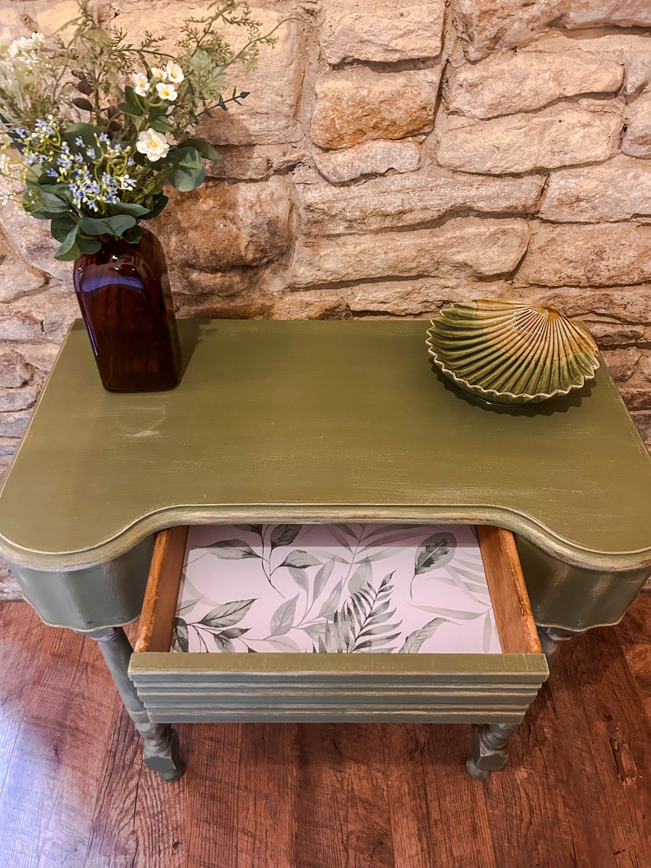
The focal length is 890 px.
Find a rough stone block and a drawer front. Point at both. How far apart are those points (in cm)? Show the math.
Rough stone block: at (411, 200), depth: about 115.2 cm
Drawer front: at (341, 674), depth: about 92.0 cm
Gap in the image plane: about 55.7 cm
Depth gap = 115.2 - 92.0 = 23.2 cm
Distance = sqrt(gap in the image plane^2 + depth gap^2) = sqrt(55.7^2 + 23.2^2) = 60.3 cm
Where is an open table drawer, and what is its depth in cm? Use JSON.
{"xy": [338, 671], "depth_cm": 91.9}
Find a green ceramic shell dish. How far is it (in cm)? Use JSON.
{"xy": [512, 351], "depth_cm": 106.3}
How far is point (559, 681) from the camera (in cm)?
143.1
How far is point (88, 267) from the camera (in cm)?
99.9
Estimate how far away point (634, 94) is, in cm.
108.8
